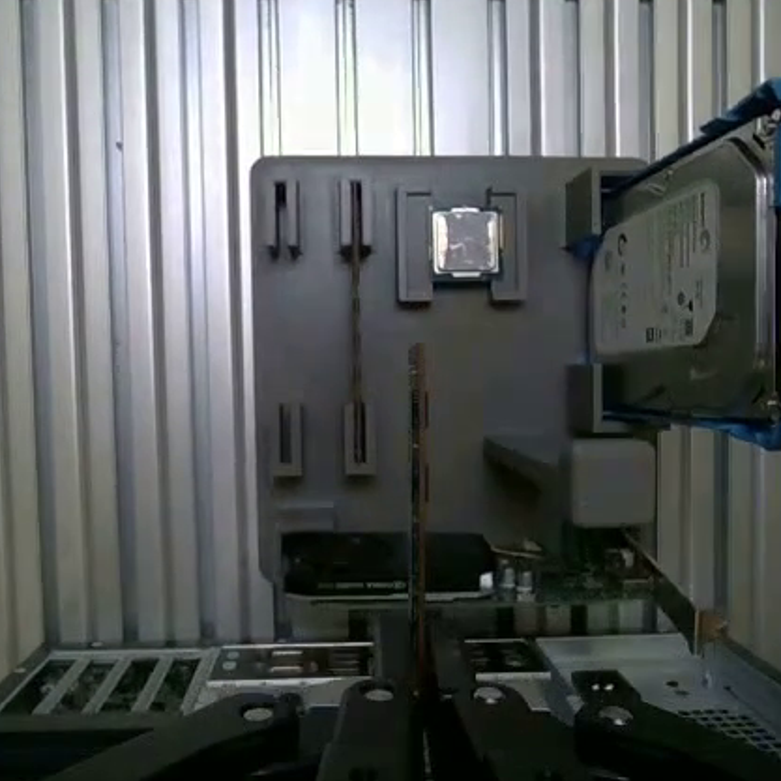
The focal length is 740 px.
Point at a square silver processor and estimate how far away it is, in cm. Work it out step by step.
Location: (465, 235)
Edge pixels: (466, 208), (466, 278)
Span in the image = 278 - 208 = 70 px
True span ≈ 3.4 cm
Depth = focal length × true span / span in the image = 740 × 3.4 / 70 = 35.9 cm
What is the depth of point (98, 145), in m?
0.369
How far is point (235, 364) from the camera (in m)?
0.377
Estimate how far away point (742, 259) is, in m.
0.245
